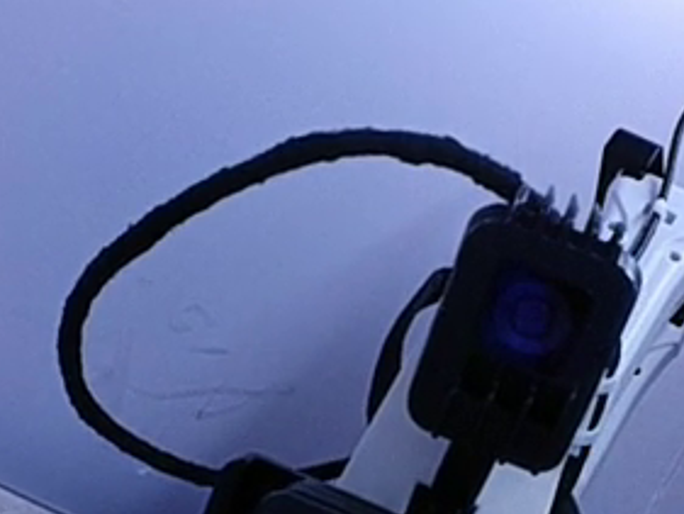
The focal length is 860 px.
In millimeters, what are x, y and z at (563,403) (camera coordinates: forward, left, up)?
(164, -44, -28)

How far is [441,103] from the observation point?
0.665 metres

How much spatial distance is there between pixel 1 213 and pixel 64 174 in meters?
0.066

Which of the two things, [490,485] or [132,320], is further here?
[132,320]

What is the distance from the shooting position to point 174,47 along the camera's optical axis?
666mm

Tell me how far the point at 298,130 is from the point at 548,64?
20.4 cm

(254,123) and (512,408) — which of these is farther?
(254,123)

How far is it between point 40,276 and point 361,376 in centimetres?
28.1

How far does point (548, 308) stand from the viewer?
0.160 metres

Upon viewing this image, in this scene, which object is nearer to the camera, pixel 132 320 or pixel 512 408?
pixel 512 408

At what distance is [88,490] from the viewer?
71.2 centimetres

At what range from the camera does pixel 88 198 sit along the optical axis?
2.240ft

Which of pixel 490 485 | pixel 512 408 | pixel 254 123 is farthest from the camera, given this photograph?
pixel 254 123

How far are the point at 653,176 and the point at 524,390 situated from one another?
0.962 feet

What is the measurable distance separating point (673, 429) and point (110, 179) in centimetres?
51.5

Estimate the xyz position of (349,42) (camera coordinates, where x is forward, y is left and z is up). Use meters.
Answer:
(0.662, -0.006, 0.168)

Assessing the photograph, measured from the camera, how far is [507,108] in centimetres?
66.4

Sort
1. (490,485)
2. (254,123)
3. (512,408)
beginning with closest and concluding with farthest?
(512,408) < (490,485) < (254,123)

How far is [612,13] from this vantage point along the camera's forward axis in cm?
65.2

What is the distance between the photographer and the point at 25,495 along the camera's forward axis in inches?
28.13

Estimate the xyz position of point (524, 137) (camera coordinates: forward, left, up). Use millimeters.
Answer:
(666, -143, 95)

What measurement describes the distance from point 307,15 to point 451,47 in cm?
11.4

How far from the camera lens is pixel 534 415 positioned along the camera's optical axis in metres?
0.166
